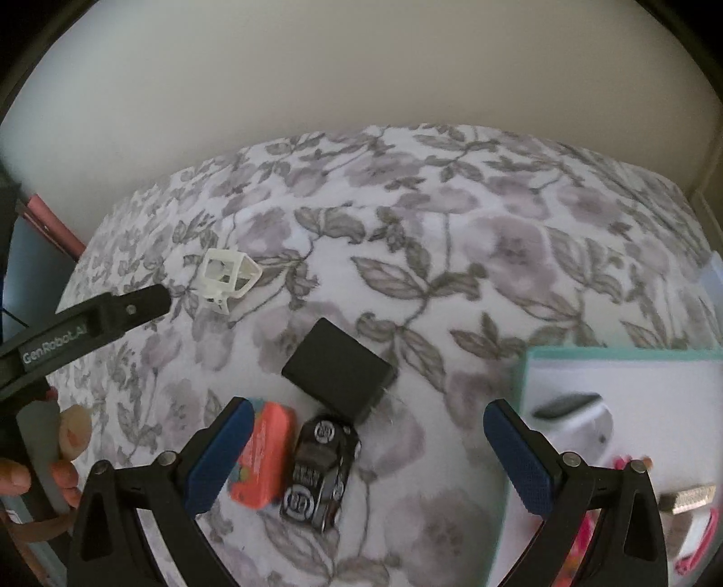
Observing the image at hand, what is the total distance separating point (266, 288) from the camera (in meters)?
0.21

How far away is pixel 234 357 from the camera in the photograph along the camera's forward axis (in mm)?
193

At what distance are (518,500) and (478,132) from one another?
0.35m

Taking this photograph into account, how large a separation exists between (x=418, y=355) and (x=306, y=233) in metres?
0.14

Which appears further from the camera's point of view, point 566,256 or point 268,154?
point 268,154

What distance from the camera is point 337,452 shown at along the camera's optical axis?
136 millimetres

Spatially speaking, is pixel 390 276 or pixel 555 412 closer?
pixel 555 412

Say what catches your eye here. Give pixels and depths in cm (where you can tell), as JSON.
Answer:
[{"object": "black toy car", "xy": [321, 472], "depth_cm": 12.6}, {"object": "teal-rimmed tray", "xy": [640, 406]}]

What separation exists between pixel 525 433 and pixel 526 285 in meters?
0.13

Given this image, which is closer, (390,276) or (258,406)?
(258,406)

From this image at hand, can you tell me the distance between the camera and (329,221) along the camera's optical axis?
212 millimetres

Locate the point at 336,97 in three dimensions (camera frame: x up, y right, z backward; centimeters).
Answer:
(29.7, -4.0, -28.7)

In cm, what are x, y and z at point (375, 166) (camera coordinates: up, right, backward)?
(15.3, 0.9, -25.1)

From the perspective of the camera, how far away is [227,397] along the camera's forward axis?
0.591 feet

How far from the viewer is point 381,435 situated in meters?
0.15

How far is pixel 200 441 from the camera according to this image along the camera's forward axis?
7.2cm

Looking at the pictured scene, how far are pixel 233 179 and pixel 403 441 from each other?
1.195 feet

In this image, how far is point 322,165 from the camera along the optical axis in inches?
10.69
